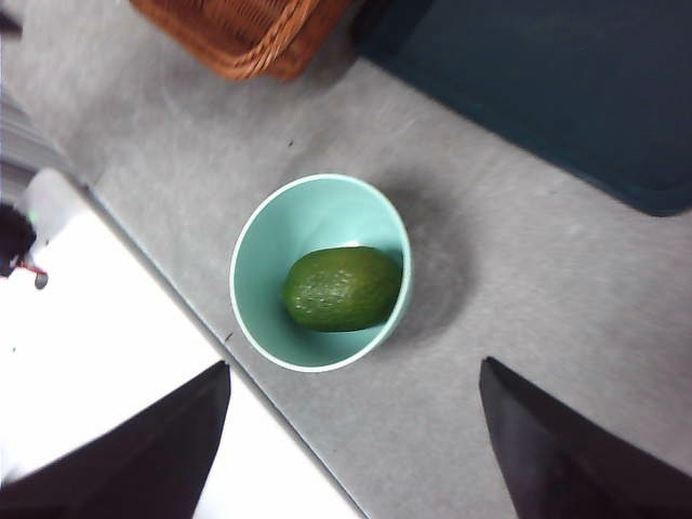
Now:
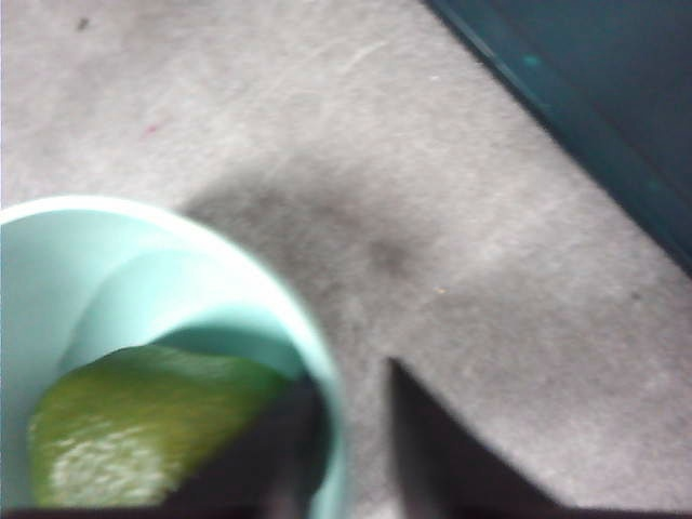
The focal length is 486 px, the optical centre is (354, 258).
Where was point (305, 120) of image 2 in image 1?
[387, 156]
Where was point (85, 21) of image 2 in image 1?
[292, 141]
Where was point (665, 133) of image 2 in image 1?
[544, 119]
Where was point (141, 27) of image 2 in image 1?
[315, 138]
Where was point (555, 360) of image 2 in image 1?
[520, 231]
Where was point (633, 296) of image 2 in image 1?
[551, 192]
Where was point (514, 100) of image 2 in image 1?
[477, 124]
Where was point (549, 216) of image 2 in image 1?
[503, 167]
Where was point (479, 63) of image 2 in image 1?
[459, 114]
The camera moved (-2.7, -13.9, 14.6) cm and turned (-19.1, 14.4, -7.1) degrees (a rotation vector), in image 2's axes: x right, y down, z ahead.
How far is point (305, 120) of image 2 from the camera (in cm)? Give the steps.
In image 1: (387, 156)
Lens distortion: small
Without the rotation = (387, 156) rotated by (19.1, -14.4, 7.1) degrees = (285, -39)
Disparity in y = -39 - 120 = -159 px
Pixels from centre = -39 - 258 = -297 px
Depth = (focal length × move down - pixels from centre × move ahead) / disparity = (486 × (-13.9) - (-297) × 14.6) / (-159) = (-6755.4 - (-4336.2)) / (-159) = -2419.2 / (-159) = 15.2 cm
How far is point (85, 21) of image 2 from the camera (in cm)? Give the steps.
In image 1: (292, 141)
Lens distortion: small
Without the rotation = (292, 141) rotated by (19.1, -14.4, 7.1) degrees = (169, -88)
Disparity in y = -88 - 21 = -109 px
Pixels from centre = -88 - 258 = -346 px
Depth = (focal length × move down - pixels from centre × move ahead) / disparity = (486 × (-13.9) - (-346) × 14.6) / (-109) = (-6755.4 - (-5051.6)) / (-109) = -1703.8 / (-109) = 15.6 cm
